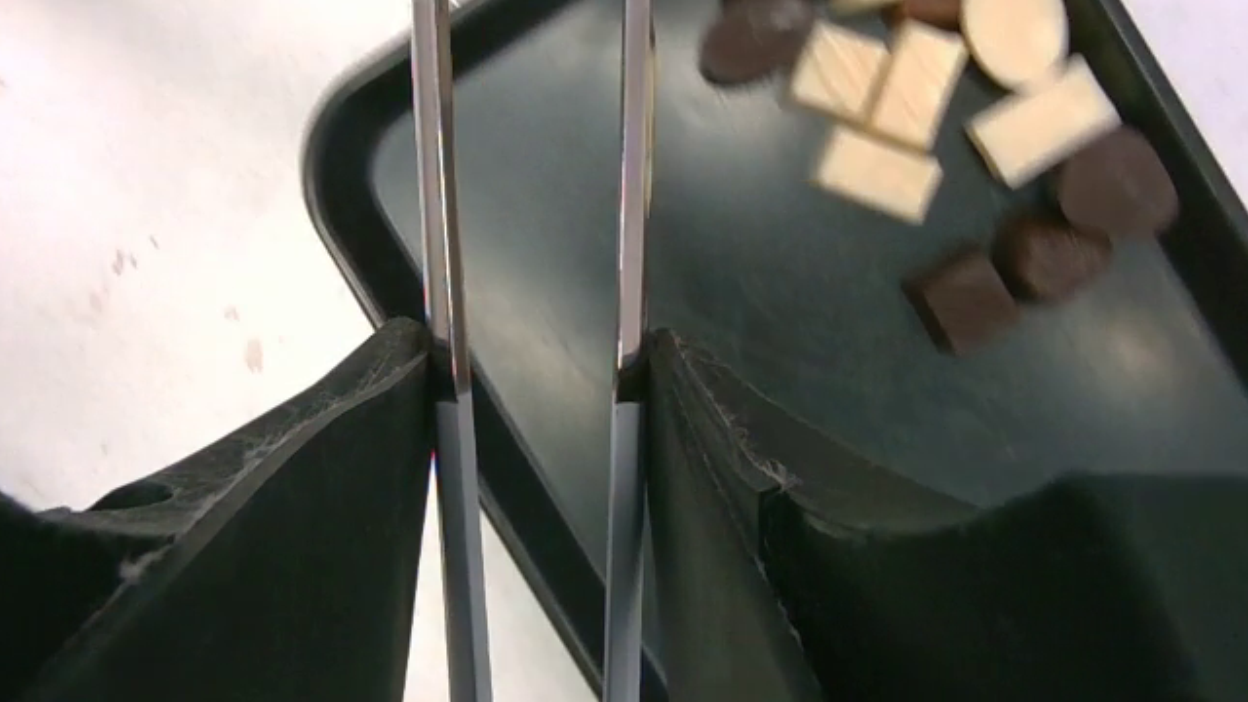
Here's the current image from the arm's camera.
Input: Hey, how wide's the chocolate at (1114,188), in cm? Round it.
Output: 3 centimeters
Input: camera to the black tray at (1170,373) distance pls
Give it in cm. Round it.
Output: 26 centimeters
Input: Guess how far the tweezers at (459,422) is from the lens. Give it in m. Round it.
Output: 0.13 meters
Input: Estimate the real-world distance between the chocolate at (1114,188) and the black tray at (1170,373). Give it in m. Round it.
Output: 0.07 meters
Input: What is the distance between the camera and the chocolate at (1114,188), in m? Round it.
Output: 0.25 meters
